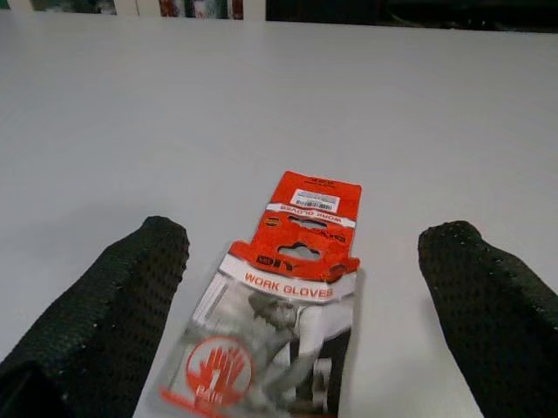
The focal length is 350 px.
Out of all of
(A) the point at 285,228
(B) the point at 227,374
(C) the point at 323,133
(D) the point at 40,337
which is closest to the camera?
(D) the point at 40,337

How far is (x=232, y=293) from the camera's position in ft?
0.481

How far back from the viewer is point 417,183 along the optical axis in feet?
0.726

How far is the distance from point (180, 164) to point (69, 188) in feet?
0.219

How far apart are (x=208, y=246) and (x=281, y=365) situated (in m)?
0.070

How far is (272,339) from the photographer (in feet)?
0.435

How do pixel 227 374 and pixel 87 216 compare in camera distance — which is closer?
pixel 227 374

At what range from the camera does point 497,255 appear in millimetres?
75

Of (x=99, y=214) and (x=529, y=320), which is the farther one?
(x=99, y=214)

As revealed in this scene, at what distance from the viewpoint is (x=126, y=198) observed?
0.666 ft

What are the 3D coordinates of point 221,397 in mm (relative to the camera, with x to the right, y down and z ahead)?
(-19, 64, 116)

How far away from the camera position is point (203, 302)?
0.141 m

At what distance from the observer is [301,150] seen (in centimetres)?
25.5

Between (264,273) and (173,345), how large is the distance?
4.8 cm

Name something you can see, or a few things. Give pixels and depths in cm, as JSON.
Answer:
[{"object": "glove packet", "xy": [284, 313], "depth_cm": 14.1}]

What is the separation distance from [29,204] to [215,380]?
153 mm

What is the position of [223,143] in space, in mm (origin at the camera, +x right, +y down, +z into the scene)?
(-41, -46, 259)

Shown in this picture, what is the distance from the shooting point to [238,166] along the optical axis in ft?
0.762
